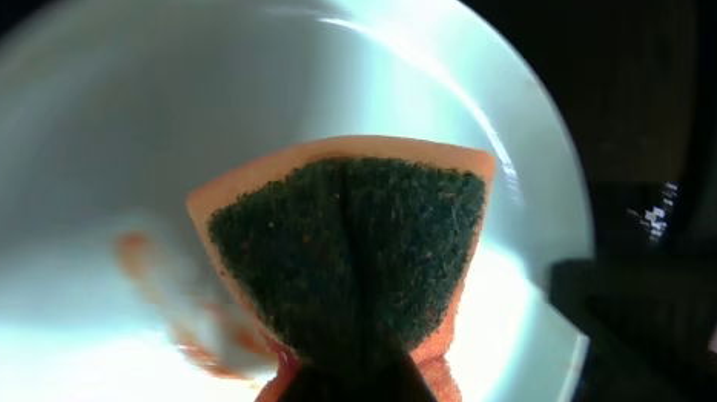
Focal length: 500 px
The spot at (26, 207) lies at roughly 0.115 m from the camera.
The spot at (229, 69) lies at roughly 0.130 m from the camera.
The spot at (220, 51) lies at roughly 0.128 m from the camera.
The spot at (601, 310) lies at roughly 0.153 m from the camera.
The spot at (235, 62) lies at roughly 0.130 m from the camera.
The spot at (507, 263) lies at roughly 0.169 m from the camera.
